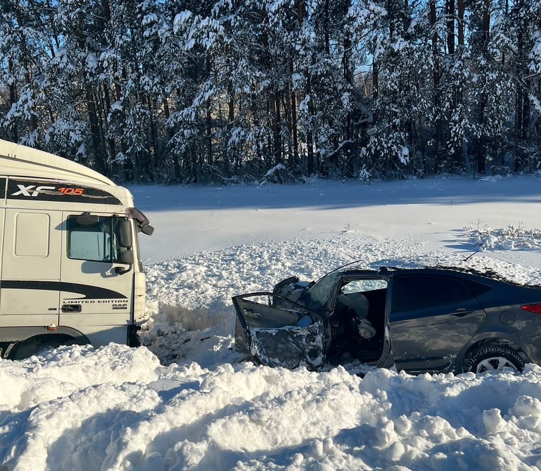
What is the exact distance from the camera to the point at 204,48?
25625 mm

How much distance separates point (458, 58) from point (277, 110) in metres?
9.53

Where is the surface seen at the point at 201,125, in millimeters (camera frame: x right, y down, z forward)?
(-4081, -6530, 27938)

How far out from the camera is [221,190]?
81.3 feet

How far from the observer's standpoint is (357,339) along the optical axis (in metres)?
6.07

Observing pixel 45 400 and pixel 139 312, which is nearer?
pixel 45 400

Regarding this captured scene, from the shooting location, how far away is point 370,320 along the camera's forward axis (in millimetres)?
6191

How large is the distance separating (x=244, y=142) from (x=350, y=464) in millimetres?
24154

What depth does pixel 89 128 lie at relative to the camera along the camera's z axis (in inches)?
1150

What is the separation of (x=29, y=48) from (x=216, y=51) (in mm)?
12489

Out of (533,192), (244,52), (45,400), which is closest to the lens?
(45,400)

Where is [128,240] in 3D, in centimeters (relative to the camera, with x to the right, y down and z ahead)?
(-195, 7, 648)

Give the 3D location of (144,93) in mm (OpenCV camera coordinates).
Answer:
(-7368, -8274, 27422)

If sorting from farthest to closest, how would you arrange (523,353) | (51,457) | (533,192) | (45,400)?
(533,192)
(523,353)
(45,400)
(51,457)

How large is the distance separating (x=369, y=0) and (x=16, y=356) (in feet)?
71.0

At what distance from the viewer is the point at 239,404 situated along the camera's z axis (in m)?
3.52

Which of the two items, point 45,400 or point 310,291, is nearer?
point 45,400

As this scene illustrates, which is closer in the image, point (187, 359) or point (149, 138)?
point (187, 359)

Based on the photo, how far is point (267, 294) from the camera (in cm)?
580

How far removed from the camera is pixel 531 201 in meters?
15.9

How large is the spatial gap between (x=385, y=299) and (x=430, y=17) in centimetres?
2265

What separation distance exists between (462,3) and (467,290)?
22.6 m

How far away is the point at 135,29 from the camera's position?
88.7 ft
